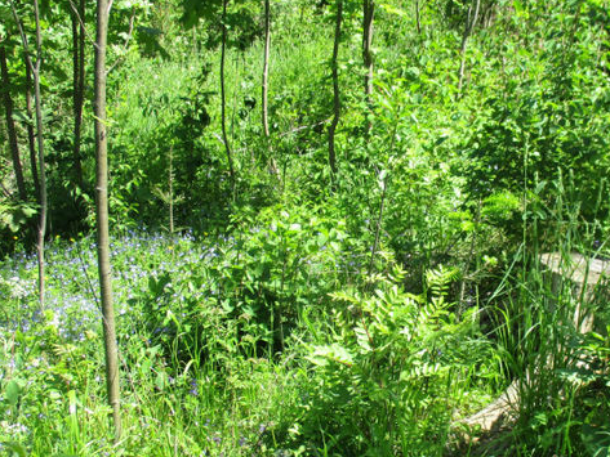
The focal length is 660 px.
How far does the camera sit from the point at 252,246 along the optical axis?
3.38 m

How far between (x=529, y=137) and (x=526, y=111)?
7.0 inches

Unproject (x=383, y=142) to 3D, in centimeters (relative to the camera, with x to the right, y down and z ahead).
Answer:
(44, -48, 370)

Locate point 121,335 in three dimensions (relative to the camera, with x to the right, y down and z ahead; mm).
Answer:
(-840, 502, 3188)

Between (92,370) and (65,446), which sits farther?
(92,370)

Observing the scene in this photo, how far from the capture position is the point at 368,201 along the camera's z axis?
3866 mm

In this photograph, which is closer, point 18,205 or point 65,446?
point 65,446

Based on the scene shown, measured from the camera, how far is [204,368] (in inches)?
121

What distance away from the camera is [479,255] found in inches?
133

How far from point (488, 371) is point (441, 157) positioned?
1726mm

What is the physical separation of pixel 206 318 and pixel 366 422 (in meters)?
1.07

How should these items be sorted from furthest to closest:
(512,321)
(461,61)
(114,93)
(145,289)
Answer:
(114,93), (461,61), (145,289), (512,321)

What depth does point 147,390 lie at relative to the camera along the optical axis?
275 centimetres

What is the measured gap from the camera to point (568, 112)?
3.50m

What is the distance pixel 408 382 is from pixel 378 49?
482cm

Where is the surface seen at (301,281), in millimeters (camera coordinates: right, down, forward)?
(-13, 258, 3224)

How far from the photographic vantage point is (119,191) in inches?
208

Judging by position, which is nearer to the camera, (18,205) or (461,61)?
(18,205)

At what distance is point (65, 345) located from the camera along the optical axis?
305cm

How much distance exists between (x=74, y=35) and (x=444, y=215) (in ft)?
10.2

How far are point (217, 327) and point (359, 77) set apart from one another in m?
3.22

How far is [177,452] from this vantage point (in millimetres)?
2315

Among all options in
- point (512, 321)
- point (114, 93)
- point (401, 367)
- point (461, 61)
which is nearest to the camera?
point (401, 367)
